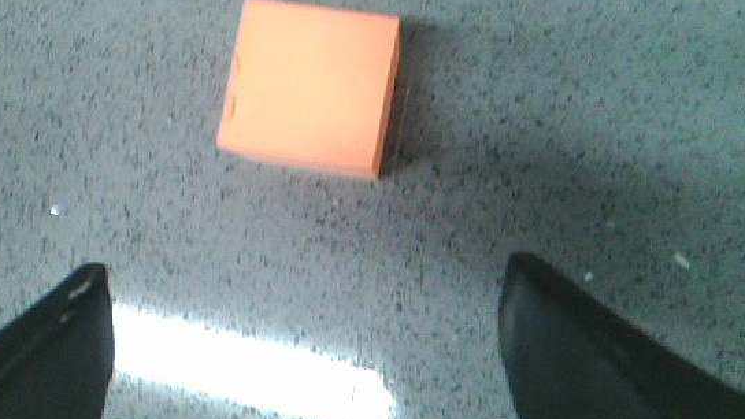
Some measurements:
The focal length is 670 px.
The orange block is located 14 centimetres from the end effector's fingertips.
Right now, the bright glare strip is 20 centimetres from the gripper tips.
